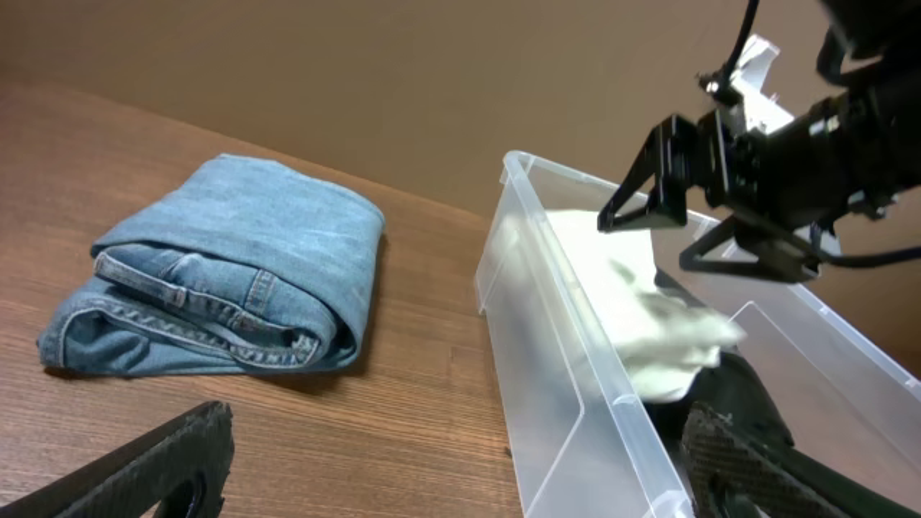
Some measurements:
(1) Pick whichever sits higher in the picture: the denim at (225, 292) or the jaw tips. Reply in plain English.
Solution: The denim at (225, 292) is higher in the picture.
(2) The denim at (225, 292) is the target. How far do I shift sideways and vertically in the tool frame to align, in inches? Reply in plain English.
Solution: The sideways and vertical offset from the gripper's axis to the denim at (225, 292) is 5.7 inches to the left and 2.7 inches down.
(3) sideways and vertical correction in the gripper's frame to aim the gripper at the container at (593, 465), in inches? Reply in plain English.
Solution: It's 2.4 inches to the right and 4.3 inches down.
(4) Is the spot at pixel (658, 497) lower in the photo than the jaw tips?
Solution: Yes.
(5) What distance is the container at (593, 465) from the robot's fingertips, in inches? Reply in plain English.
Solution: I estimate 5.9 inches.
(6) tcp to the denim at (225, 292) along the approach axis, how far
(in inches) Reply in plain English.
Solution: Around 6.8 inches to go.
